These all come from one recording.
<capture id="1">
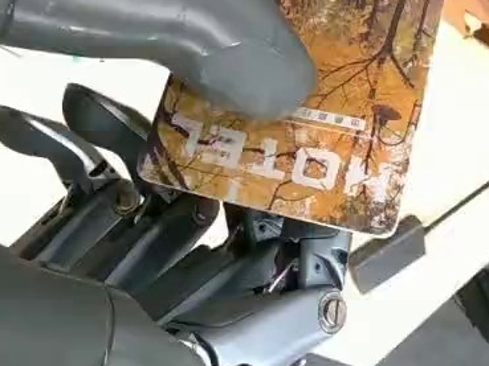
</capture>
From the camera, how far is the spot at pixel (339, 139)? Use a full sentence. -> The spot at pixel (339, 139) has a depth from the camera of 0.116 metres.
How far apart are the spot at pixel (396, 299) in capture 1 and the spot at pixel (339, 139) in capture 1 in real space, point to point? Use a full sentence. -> distance from the spot at pixel (396, 299) in capture 1 to the spot at pixel (339, 139) in capture 1 is roughly 0.464 metres
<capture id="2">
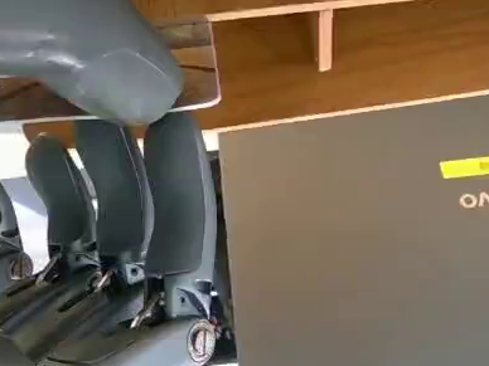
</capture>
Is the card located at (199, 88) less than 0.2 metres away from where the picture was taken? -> Yes
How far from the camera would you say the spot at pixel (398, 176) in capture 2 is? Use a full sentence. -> The distance between the camera and the spot at pixel (398, 176) in capture 2 comes out to 0.367 metres.
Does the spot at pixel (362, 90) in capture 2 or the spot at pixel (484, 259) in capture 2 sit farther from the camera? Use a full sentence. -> Of the spot at pixel (362, 90) in capture 2 and the spot at pixel (484, 259) in capture 2, the more remote from the camera is the spot at pixel (484, 259) in capture 2.
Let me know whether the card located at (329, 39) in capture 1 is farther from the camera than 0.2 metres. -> No
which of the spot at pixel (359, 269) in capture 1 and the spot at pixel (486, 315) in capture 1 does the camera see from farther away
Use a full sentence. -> Of the spot at pixel (359, 269) in capture 1 and the spot at pixel (486, 315) in capture 1, the more distant from the viewpoint is the spot at pixel (486, 315) in capture 1.
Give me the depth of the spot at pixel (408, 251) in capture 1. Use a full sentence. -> The range from the camera to the spot at pixel (408, 251) in capture 1 is 0.462 metres.
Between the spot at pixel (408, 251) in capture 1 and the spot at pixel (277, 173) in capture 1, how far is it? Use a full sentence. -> The distance separating the spot at pixel (277, 173) in capture 1 and the spot at pixel (408, 251) in capture 1 is roughly 0.373 metres.
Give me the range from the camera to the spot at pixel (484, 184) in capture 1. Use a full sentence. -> The camera sees the spot at pixel (484, 184) in capture 1 at a depth of 0.465 metres.
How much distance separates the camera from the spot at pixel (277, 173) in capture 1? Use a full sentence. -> The spot at pixel (277, 173) in capture 1 is at a depth of 0.117 metres.
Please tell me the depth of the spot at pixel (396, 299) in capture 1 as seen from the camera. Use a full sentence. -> The range from the camera to the spot at pixel (396, 299) in capture 1 is 0.545 metres.
